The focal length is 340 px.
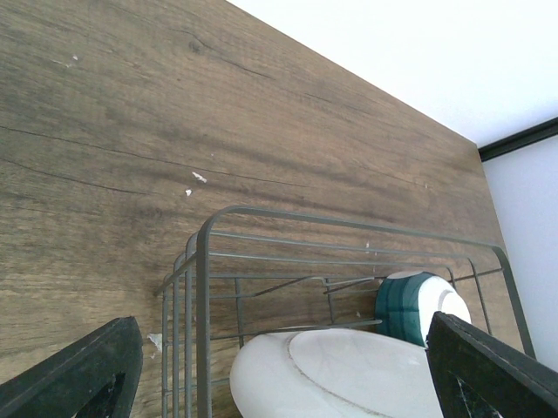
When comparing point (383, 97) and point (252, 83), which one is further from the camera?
point (383, 97)

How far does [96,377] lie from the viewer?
73 millimetres

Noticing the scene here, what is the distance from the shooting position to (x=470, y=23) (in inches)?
18.56

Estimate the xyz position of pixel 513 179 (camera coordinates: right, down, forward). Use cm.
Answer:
(54.8, -7.6, 80.1)

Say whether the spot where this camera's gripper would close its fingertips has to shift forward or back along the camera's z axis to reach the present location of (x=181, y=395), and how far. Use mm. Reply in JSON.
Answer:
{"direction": "forward", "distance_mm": 147}

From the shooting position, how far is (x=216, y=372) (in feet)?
0.871

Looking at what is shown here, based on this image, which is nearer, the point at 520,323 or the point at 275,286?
the point at 275,286

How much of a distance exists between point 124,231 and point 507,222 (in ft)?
2.777

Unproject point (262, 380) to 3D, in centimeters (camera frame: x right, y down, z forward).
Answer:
(-1.1, 9.7, 19.5)

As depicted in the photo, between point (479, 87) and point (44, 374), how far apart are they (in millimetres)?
725

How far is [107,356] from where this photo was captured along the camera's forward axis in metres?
0.077

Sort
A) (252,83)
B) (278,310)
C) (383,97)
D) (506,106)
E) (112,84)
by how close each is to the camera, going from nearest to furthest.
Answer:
(112,84), (278,310), (252,83), (383,97), (506,106)

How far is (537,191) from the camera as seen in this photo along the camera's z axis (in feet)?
2.501

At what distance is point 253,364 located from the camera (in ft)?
0.700

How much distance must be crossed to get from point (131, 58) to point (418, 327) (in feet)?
1.210

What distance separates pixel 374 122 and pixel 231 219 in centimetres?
33.1

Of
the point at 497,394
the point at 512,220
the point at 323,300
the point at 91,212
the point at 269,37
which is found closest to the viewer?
the point at 497,394

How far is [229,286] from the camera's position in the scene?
0.295m

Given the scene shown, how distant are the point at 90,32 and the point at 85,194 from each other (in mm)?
144

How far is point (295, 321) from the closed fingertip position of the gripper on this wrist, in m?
0.244

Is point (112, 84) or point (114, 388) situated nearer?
point (114, 388)

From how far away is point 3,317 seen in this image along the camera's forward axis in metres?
0.196

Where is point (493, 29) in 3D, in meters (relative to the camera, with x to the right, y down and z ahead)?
(0.301, -0.262, 0.484)

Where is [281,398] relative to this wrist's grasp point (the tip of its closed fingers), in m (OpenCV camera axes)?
(-0.001, 0.063, 0.083)

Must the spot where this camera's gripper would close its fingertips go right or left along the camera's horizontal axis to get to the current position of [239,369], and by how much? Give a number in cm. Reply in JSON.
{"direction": "left", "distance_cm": 2.8}

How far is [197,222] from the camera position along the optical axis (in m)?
0.293

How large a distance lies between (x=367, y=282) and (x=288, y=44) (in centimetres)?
32.6
